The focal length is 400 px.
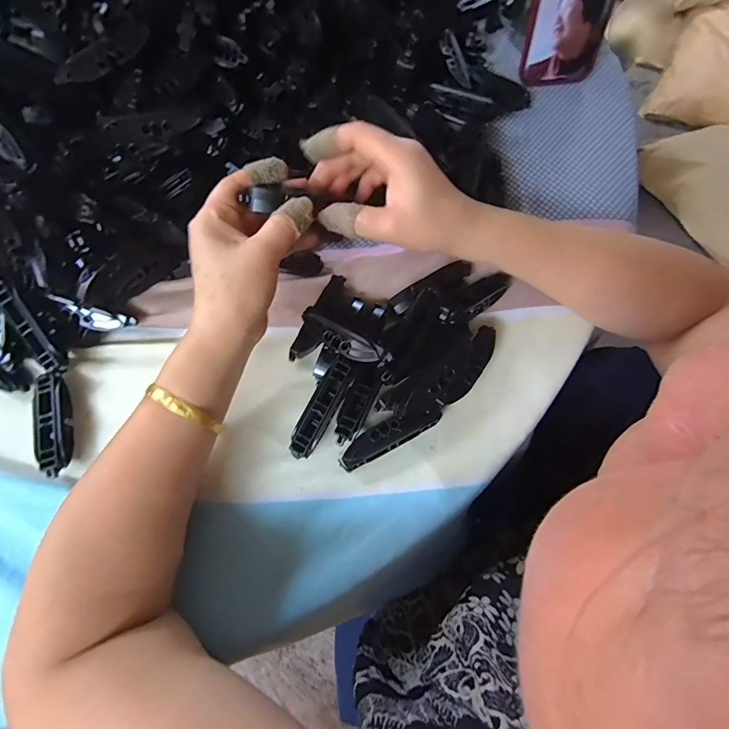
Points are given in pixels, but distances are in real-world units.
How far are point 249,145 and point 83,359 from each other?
233 mm

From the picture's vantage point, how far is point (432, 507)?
288mm

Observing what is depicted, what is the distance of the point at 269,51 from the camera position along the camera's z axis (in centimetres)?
34.2

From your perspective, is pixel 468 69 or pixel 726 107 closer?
pixel 468 69

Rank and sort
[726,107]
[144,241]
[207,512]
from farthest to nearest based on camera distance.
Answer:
[726,107], [144,241], [207,512]

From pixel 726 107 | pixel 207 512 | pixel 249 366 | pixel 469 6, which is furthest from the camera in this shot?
pixel 726 107

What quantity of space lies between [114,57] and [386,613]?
48.2 centimetres

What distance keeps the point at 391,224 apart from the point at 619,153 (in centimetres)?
29.6

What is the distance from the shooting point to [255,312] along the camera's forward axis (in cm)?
25.1

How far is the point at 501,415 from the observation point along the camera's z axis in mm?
311

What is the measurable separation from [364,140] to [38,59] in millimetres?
258

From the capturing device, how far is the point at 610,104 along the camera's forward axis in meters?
0.426

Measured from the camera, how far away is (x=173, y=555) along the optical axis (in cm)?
24.1

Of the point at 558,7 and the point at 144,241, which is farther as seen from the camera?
the point at 558,7

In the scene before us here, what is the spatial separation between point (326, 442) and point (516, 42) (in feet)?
1.623

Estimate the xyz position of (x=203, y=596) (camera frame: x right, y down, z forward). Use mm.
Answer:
(-106, 153, 265)

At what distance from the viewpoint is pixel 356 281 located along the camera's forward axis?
1.144 feet

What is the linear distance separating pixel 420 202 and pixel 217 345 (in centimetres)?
15.9

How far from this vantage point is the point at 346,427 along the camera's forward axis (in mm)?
290

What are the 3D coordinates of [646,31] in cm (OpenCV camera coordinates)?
(104.6, -123.5, 148.9)

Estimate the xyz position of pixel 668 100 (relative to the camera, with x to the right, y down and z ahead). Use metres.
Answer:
(1.086, -0.945, 1.436)

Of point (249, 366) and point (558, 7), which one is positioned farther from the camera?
point (558, 7)

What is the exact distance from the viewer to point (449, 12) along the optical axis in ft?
1.360
